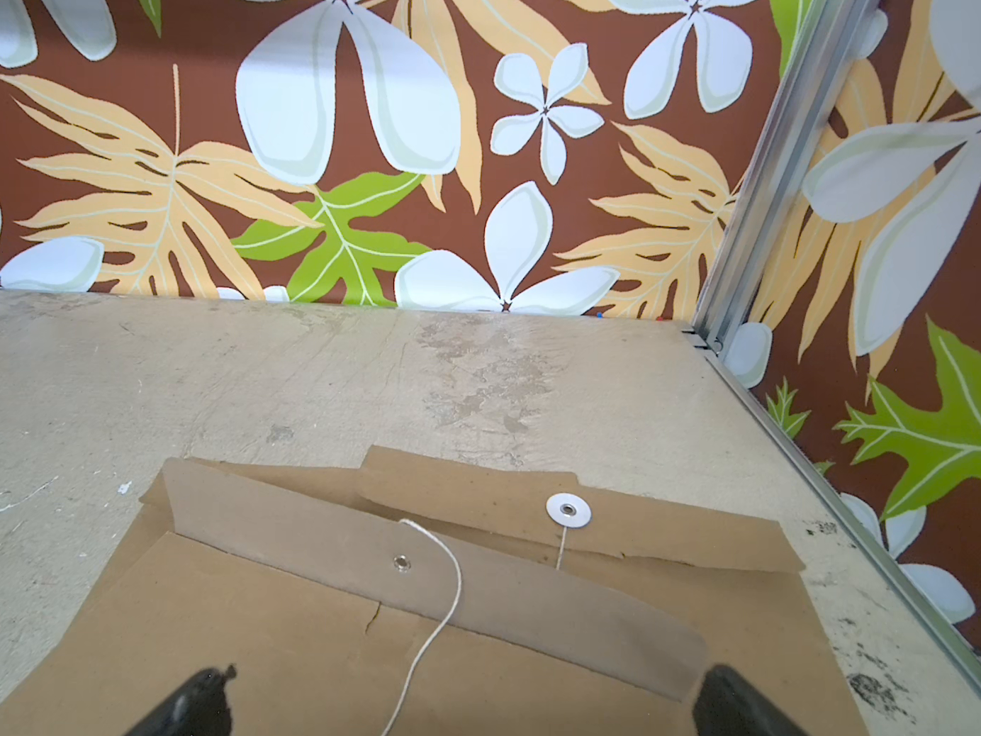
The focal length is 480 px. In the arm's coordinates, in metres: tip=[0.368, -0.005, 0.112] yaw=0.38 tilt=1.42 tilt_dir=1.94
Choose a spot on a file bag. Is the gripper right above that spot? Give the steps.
File bag: at (296, 696)
Going straight down, the gripper lands: below the picture
Offset right in the picture: about -0.057 m
Offset up in the picture: about 0.043 m
Picture right, in the arm's axes = (cos(yaw), sin(yaw)) = (cos(0.38), sin(0.38)) = (0.929, 0.371)
Picture up, in the arm's axes = (-sin(yaw), cos(yaw)) = (-0.371, 0.929)
Move = offset right * picture right + offset up * picture up = -0.057 * (0.929, 0.371) + 0.043 * (-0.371, 0.929) = (-0.069, 0.019) m
Target = tip + move = (0.368, -0.005) + (-0.069, 0.019) = (0.299, 0.014) m
Distance to move = sqrt((-0.069)^2 + 0.019^2) = 0.072 m
Lined up (within 0.02 m)? 0.072 >= 0.02, so no
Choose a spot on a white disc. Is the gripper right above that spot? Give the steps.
White disc: at (566, 508)
Going straight down, the gripper lands: below the picture
Offset right in the picture: about 0.065 m
Offset up in the picture: about 0.143 m
Picture right, in the arm's axes = (cos(yaw), sin(yaw)) = (cos(0.38), sin(0.38)) = (0.929, 0.371)
Picture up, in the arm's axes = (-sin(yaw), cos(yaw)) = (-0.371, 0.929)
Move = offset right * picture right + offset up * picture up = 0.065 * (0.929, 0.371) + 0.143 * (-0.371, 0.929) = (0.007, 0.157) m
Target = tip + move = (0.368, -0.005) + (0.007, 0.157) = (0.375, 0.152) m
Distance to move = sqrt(0.007^2 + 0.157^2) = 0.157 m
Lined up (within 0.02 m)? 0.157 >= 0.02, so no
